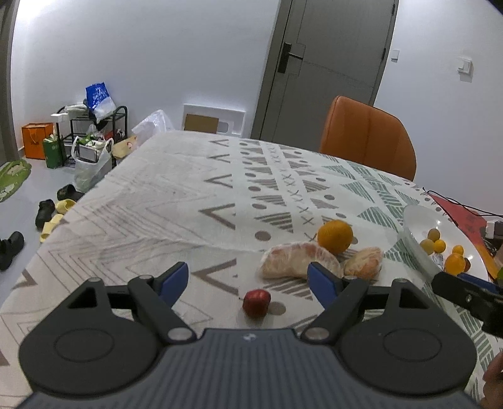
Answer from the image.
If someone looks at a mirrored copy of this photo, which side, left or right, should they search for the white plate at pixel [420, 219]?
Left
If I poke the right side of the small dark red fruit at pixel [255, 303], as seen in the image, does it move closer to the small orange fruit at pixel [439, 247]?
No
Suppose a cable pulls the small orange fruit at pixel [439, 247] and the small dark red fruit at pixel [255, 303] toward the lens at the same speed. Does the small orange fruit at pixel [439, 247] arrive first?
No
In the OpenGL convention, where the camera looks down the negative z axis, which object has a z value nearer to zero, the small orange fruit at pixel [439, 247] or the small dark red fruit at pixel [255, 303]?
The small dark red fruit
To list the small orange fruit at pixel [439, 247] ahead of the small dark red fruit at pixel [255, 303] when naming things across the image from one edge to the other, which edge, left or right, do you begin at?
Right
